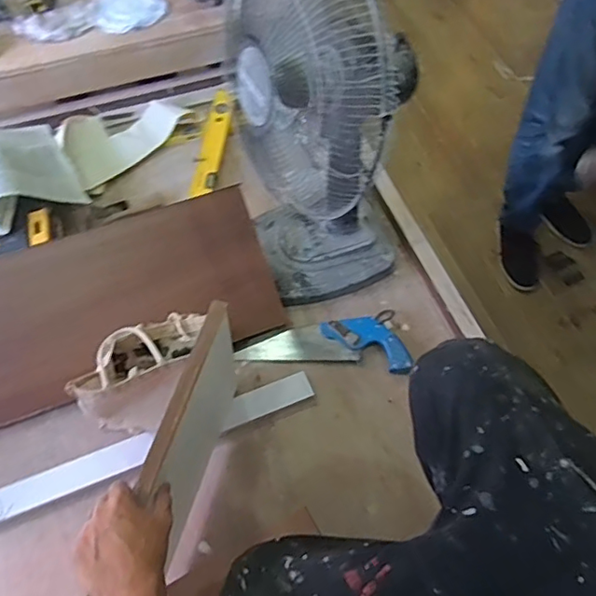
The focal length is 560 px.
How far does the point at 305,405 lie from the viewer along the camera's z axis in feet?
3.420

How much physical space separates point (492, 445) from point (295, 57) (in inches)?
22.98

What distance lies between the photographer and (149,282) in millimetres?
1086

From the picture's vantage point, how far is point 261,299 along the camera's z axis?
3.584 ft

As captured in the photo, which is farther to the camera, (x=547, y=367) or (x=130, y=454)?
(x=547, y=367)

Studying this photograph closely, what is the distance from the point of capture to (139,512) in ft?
2.100

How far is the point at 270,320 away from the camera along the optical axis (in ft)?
3.584

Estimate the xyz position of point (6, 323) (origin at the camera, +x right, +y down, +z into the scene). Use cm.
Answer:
(-53.1, 4.5, 104.9)

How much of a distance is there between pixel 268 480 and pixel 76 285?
19.89 inches

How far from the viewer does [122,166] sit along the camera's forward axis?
1360 mm

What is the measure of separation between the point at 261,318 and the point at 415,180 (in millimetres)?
945

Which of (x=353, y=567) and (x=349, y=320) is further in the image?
(x=349, y=320)

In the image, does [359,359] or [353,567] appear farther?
[359,359]

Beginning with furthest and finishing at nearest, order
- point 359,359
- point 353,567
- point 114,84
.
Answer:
point 114,84 → point 359,359 → point 353,567

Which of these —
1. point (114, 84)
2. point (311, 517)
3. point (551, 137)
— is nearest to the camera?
point (311, 517)

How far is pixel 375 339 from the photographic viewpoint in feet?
3.515

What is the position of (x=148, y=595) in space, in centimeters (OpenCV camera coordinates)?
(-14.5, 29.0, 56.0)

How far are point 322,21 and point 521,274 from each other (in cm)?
107.3

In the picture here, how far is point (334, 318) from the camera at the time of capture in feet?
3.755

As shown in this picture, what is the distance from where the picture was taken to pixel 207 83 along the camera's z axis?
4.797ft

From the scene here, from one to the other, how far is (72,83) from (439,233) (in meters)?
1.084

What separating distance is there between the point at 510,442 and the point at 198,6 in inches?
48.58

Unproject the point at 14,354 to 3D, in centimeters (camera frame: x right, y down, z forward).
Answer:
(-51.7, 10.3, 104.8)
